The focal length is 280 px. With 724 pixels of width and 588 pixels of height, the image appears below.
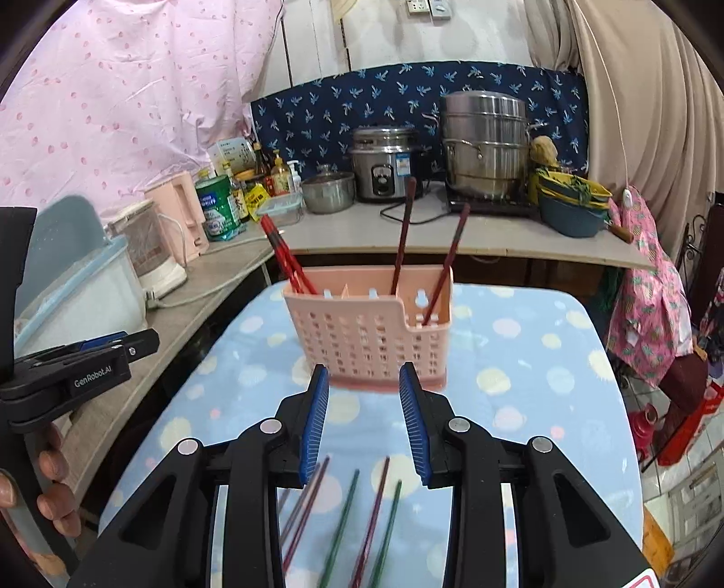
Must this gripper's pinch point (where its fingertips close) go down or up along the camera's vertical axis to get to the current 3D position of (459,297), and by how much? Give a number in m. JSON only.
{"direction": "up", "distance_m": 0.049}

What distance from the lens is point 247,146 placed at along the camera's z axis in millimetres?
1065

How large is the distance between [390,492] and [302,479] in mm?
234

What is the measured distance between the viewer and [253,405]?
1.164 ft

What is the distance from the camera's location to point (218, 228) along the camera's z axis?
0.796 m

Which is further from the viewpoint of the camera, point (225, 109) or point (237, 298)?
point (225, 109)

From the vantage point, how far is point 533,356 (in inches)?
13.82

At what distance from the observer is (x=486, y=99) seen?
52.9cm

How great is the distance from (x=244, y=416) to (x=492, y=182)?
31.35 inches

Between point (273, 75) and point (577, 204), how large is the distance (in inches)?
52.90

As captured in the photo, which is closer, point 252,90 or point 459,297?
point 459,297

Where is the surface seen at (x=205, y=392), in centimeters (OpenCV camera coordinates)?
(-25.1, 14.1, 37.8)

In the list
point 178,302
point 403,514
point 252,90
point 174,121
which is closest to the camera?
point 403,514

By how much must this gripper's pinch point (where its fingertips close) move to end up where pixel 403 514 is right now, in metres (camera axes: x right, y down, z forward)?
(0.038, 0.172, 0.089)

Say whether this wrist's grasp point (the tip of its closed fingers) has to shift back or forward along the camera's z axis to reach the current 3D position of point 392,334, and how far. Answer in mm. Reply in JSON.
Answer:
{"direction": "forward", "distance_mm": 167}

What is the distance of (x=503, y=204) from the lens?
699 mm

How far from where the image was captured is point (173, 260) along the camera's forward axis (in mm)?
589

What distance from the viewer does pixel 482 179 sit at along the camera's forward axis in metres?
0.682

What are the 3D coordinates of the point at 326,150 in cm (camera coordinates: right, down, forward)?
(-16.5, -67.7, 109.9)

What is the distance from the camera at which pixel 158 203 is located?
0.543 metres

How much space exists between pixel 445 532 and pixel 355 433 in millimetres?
158

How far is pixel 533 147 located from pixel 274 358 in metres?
0.945

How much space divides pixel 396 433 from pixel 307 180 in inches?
32.83

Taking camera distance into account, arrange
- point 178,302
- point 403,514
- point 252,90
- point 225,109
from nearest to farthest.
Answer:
point 403,514 → point 178,302 → point 225,109 → point 252,90

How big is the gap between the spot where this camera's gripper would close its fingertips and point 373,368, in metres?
0.210

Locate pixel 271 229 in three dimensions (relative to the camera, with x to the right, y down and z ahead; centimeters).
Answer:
(-10.9, -8.8, 31.0)
